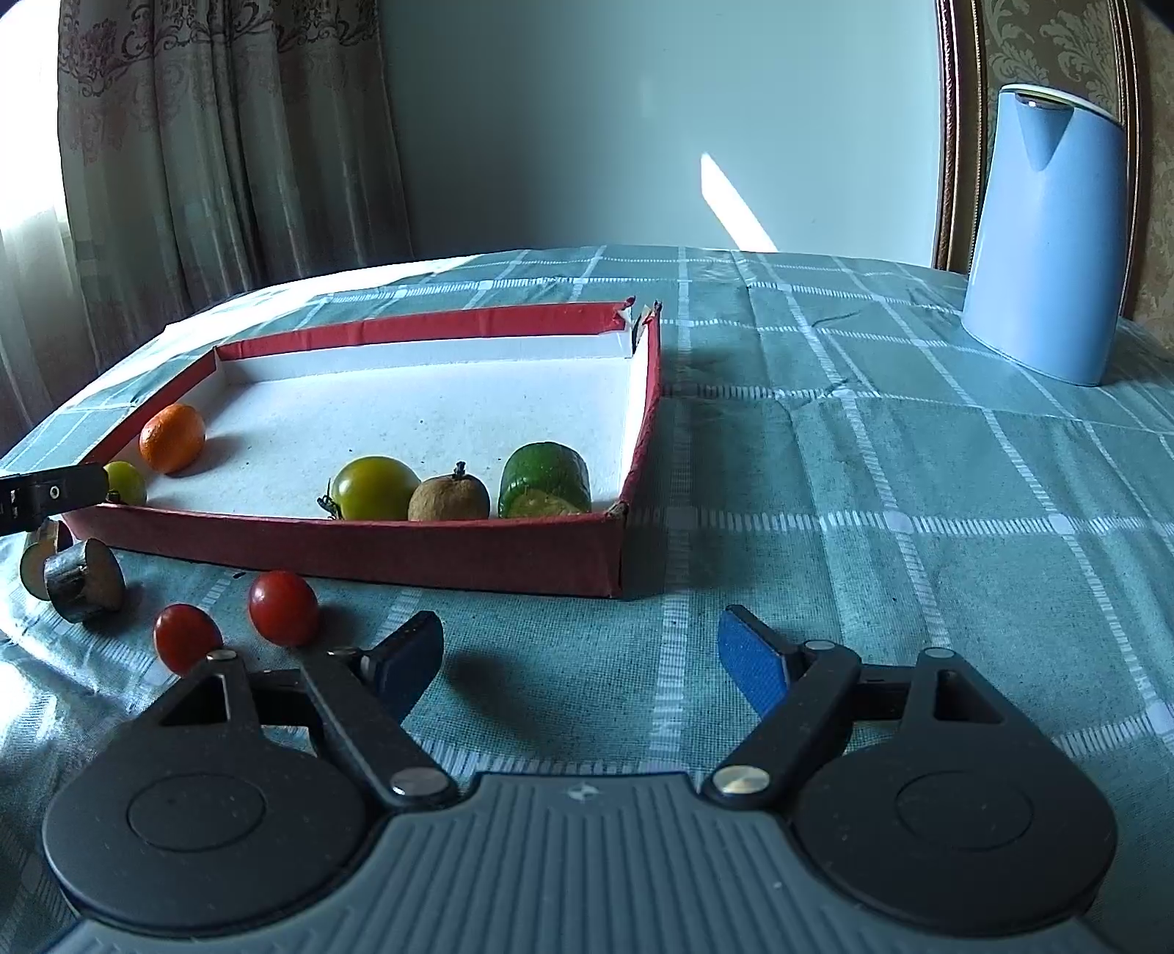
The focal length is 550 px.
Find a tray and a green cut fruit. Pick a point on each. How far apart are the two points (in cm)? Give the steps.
Tray: pixel (438, 389), depth ≈ 30.4 cm
Green cut fruit: pixel (544, 478), depth ≈ 18.4 cm
Gap across the image ≈ 8.7 cm
Depth gap = 30.4 − 18.4 = 12.0 cm
Total distance = √(gap across the image² + depth gap²) = √(8.7² + 12.0²) = 14.8 cm
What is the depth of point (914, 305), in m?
0.409
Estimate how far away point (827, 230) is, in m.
0.878
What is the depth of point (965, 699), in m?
0.069
